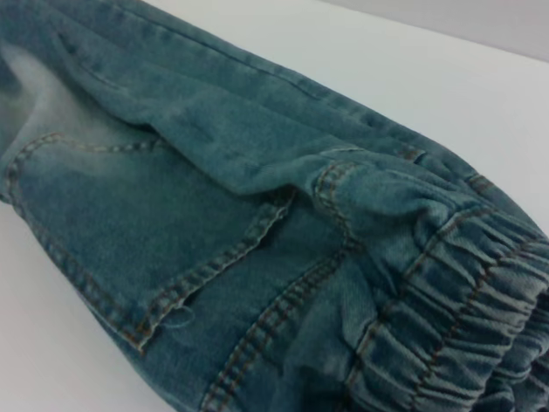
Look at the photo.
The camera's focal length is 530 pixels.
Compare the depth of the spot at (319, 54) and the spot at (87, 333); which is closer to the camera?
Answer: the spot at (87, 333)
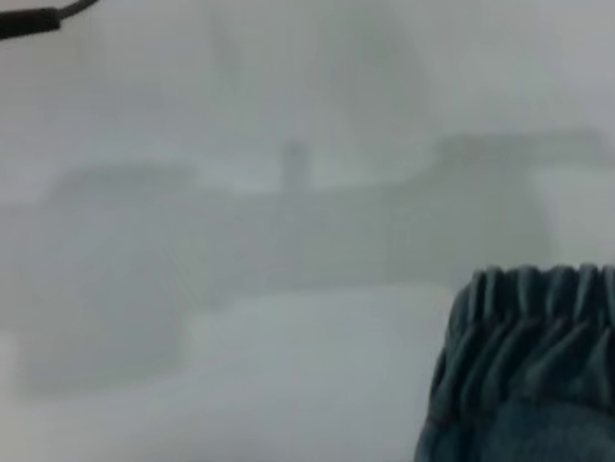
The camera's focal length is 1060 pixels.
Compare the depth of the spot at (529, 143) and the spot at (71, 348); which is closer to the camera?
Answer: the spot at (71, 348)
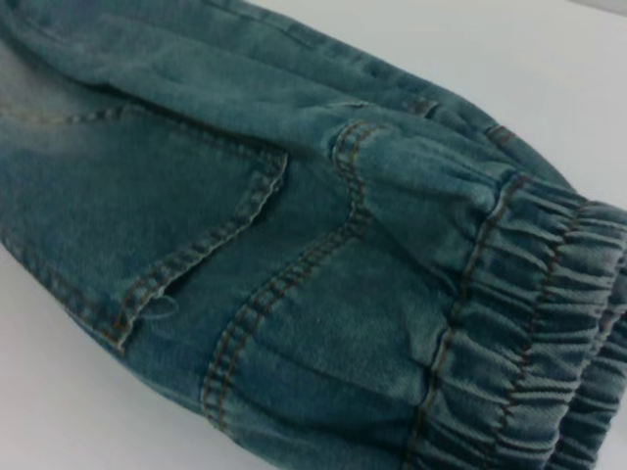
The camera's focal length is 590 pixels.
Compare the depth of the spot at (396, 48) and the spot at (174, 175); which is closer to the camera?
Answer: the spot at (174, 175)
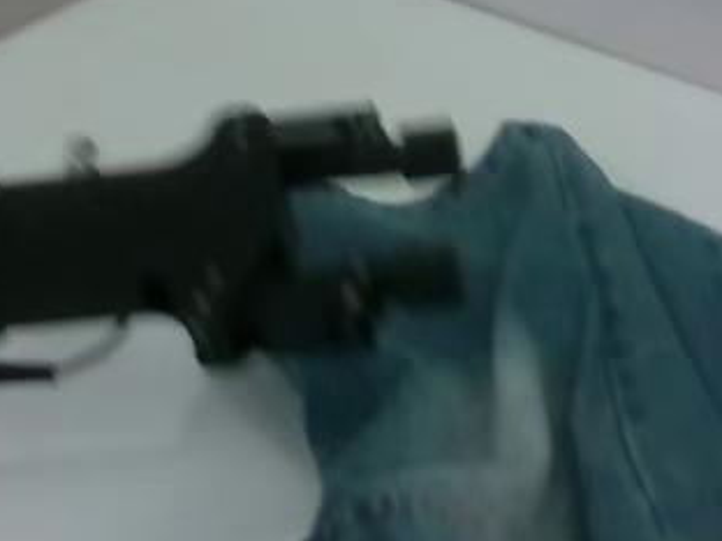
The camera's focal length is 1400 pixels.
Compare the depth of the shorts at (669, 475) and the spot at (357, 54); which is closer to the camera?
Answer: the shorts at (669, 475)
